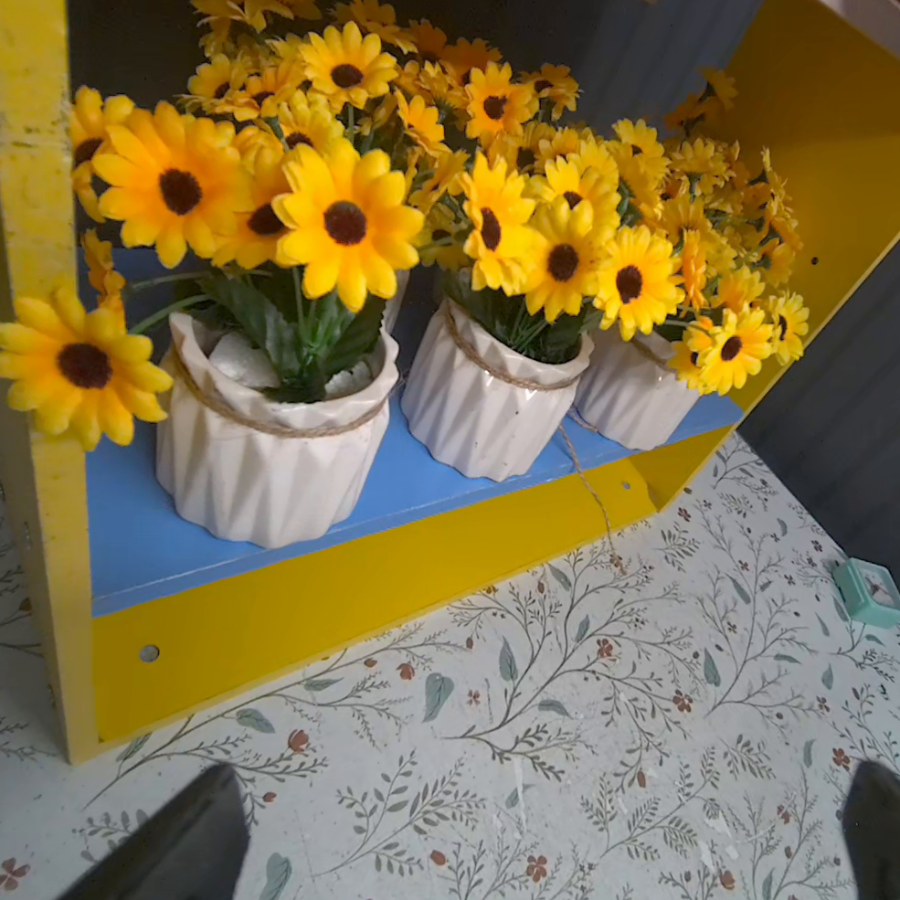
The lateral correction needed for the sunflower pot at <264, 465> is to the left.
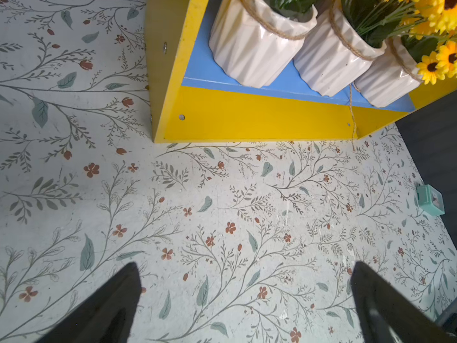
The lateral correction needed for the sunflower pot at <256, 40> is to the right.
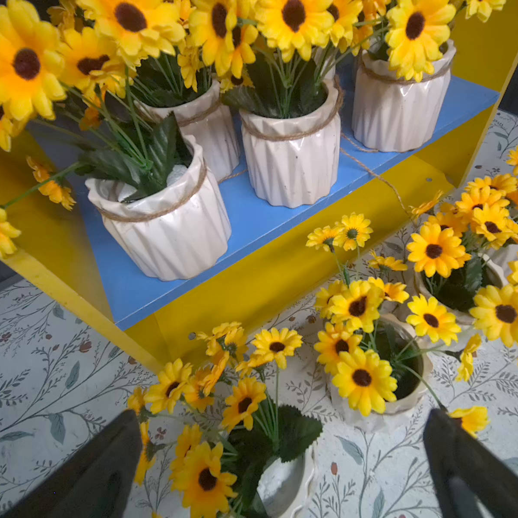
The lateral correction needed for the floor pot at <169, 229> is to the left.
